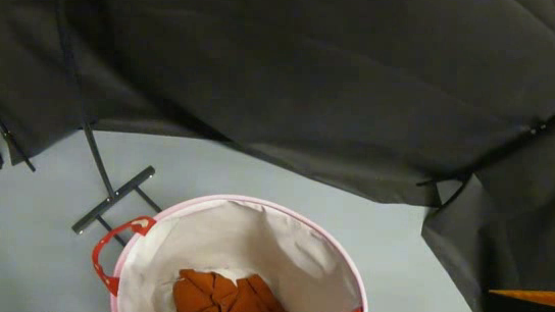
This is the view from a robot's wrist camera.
Between the spot at column 522, row 247 and the spot at column 273, row 156, the lens is nearest to the spot at column 522, row 247.
The range from the camera to the spot at column 453, row 132 is 72 cm.
Seen from the camera, the spot at column 454, row 222 lies at a depth of 83 cm.
The distance between the camera and the spot at column 374, row 264 comes out to 86 cm.
